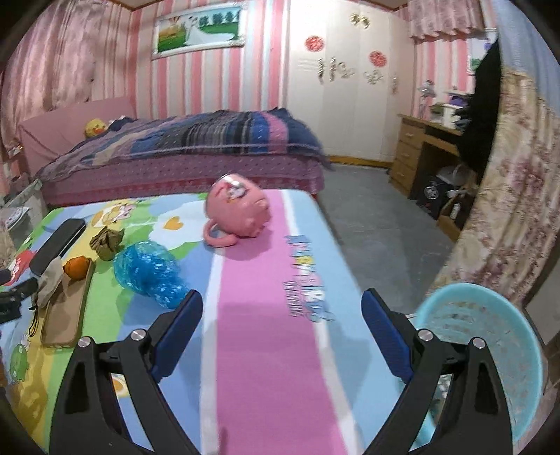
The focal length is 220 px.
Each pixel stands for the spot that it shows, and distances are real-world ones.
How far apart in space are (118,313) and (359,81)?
2685mm

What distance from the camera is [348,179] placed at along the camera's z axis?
1.982 metres

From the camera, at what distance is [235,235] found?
0.289 meters

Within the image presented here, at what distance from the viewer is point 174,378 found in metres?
0.136

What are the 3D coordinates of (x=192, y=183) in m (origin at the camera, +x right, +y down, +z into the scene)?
(-0.448, -0.237, 1.016)

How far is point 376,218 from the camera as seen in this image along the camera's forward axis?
4.562 ft

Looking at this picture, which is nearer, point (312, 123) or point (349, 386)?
point (349, 386)

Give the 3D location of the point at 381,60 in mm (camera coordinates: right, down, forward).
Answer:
(1179, -1979, 1725)

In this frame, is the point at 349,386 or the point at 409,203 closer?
the point at 349,386

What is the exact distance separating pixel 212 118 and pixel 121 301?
1607 millimetres

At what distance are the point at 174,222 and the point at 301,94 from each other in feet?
7.304

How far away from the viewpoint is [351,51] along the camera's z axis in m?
1.688

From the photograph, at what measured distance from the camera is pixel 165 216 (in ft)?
1.106

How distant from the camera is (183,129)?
3.292 feet

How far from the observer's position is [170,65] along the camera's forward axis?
203.2 centimetres

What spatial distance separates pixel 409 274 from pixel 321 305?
3.162 feet

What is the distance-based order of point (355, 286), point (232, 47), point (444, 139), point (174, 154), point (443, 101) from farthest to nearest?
1. point (232, 47)
2. point (443, 101)
3. point (444, 139)
4. point (174, 154)
5. point (355, 286)

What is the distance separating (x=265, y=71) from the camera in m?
2.278

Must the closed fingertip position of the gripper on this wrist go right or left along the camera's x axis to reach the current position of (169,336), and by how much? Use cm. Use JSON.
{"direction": "left", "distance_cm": 4.6}

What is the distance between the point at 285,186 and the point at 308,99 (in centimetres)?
155.8

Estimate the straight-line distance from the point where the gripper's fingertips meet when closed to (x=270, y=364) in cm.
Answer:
8.5

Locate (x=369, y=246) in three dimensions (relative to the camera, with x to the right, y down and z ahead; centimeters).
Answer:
(48.9, 9.3, 112.4)

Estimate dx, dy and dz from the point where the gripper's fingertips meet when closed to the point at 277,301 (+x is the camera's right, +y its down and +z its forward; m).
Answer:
(-0.004, 0.038, 0.086)

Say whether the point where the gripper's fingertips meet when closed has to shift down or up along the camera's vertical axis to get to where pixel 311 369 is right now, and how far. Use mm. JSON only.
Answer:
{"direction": "down", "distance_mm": 83}

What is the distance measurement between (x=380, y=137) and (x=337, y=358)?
106.67 inches

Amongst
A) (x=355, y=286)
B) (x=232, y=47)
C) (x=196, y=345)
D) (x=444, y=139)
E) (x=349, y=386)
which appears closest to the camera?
(x=349, y=386)

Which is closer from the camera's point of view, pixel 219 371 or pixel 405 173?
pixel 219 371
